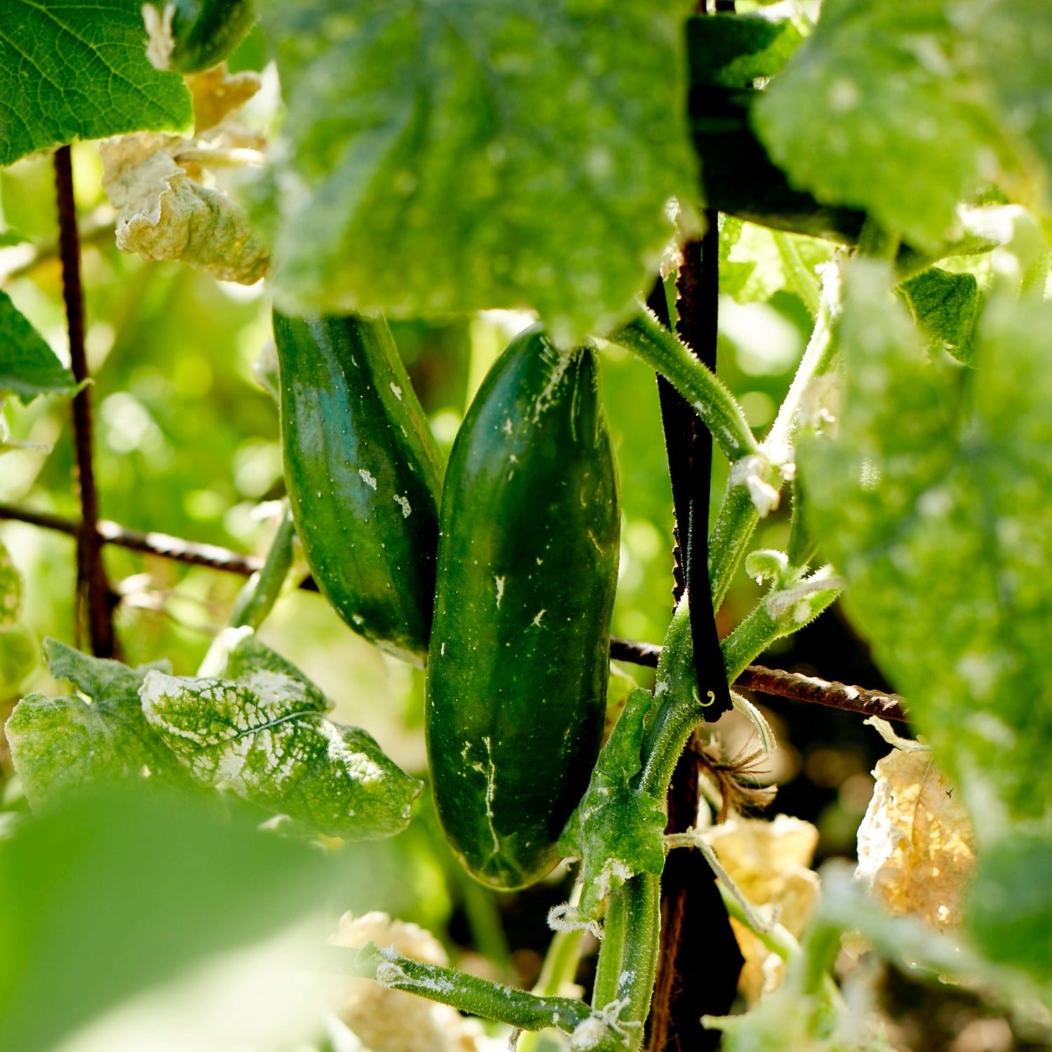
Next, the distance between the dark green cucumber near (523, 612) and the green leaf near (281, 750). The vector from the dark green cucumber near (523, 612) to the green leaf near (281, 750) has a length of 8.9cm.
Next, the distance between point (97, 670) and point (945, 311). The vector from point (97, 670) to point (945, 311) has a length of 27.0cm.
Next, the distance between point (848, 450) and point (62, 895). The vector from point (848, 450) to point (62, 895) has a length of 18.4cm.
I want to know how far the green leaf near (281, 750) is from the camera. From the viewpoint of this photo, the green leaf near (281, 750) is 51.0cm away.
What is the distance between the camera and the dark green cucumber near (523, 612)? The camera is separated from the dark green cucumber near (523, 612) by 46.7cm.
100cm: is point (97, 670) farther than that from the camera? No.
